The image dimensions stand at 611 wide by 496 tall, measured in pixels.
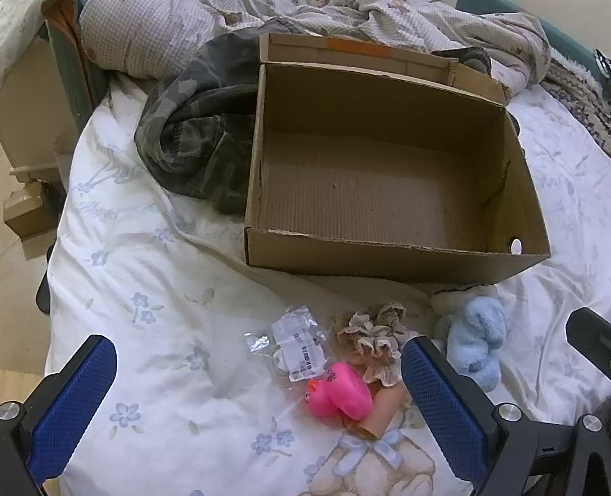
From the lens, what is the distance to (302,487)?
208mm

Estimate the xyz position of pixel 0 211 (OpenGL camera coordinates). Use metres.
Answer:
(-1.064, 0.124, -0.861)

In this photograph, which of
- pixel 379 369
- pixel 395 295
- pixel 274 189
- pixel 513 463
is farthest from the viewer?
pixel 274 189

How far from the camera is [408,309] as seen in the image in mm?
320

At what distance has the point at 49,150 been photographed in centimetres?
75.2

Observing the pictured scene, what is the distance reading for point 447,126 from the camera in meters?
0.378

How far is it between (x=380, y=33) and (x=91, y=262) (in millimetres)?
602

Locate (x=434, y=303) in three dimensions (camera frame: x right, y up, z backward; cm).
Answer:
(12.5, -5.3, -31.5)

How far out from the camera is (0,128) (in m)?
0.655

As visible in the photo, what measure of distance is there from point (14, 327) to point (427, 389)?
3.280ft

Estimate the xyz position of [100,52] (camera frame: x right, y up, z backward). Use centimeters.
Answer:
(-32.6, 32.2, -42.4)

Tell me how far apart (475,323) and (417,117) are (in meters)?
0.241

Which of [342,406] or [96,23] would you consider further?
[96,23]

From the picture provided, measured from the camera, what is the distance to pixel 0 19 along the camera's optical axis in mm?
436

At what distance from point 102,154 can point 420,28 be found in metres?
0.596

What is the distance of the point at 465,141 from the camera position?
0.400 m

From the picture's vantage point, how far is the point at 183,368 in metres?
0.254

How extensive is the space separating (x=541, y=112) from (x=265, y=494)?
3.380ft

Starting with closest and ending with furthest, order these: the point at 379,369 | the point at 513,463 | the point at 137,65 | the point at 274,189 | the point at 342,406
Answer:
the point at 513,463, the point at 342,406, the point at 379,369, the point at 274,189, the point at 137,65

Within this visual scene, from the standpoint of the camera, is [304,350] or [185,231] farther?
[185,231]

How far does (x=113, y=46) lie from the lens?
0.418 metres

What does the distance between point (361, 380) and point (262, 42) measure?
0.350 m

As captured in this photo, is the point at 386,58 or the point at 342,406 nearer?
the point at 342,406
